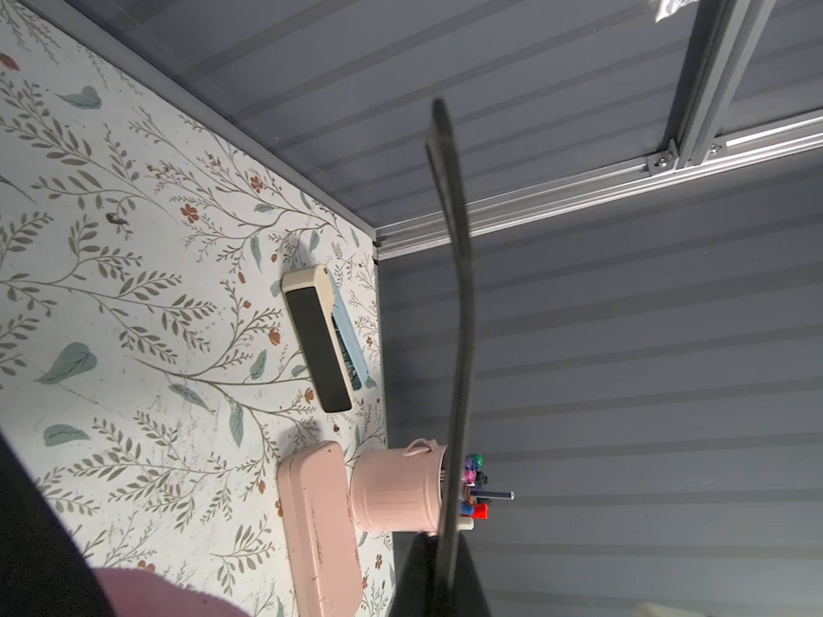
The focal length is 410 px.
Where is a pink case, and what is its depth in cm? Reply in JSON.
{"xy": [311, 475], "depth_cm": 38.7}
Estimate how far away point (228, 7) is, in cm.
30.9
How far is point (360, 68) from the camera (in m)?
0.373
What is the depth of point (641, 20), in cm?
35.1
